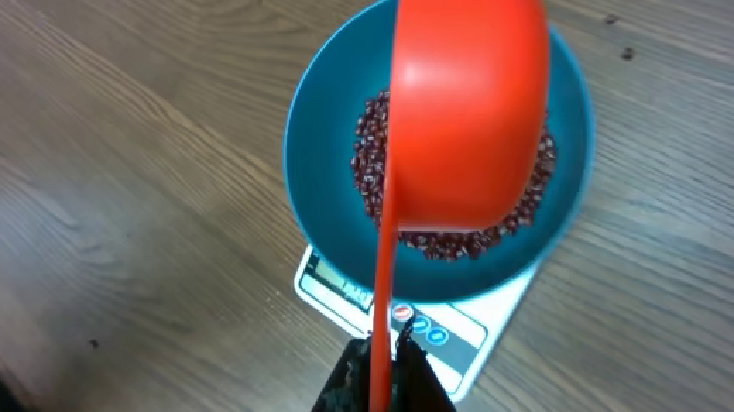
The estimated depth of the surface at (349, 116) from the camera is 11.9 inches.
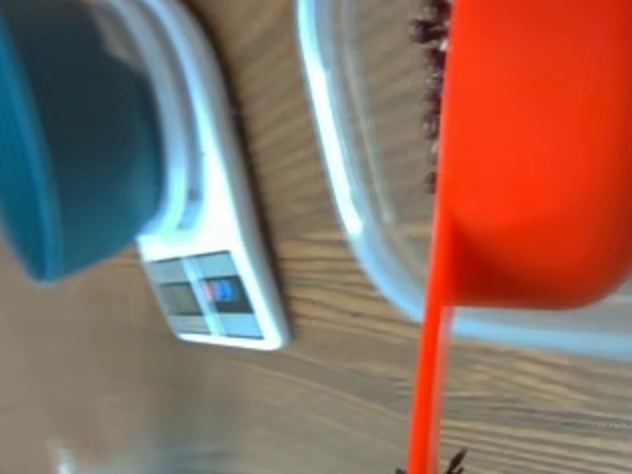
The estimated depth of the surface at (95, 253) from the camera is 14.6 inches.
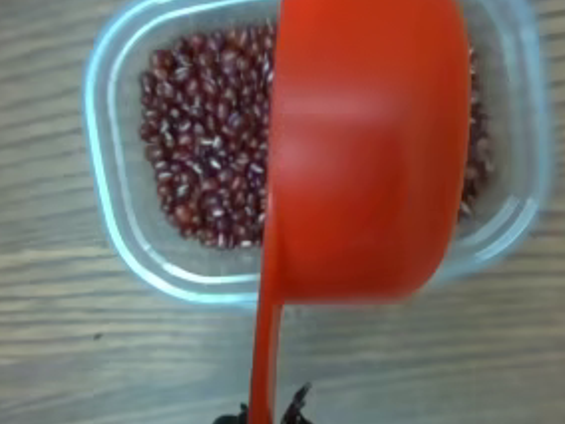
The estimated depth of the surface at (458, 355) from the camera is 12.0 inches.
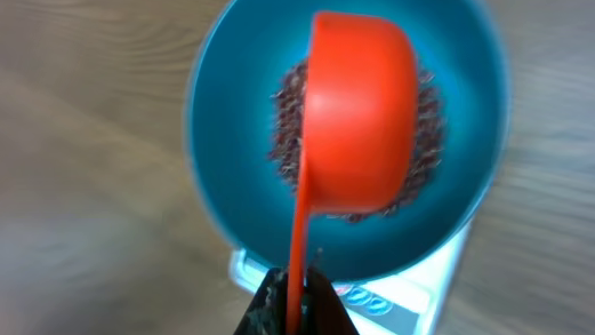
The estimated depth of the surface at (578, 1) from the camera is 8.5 inches.
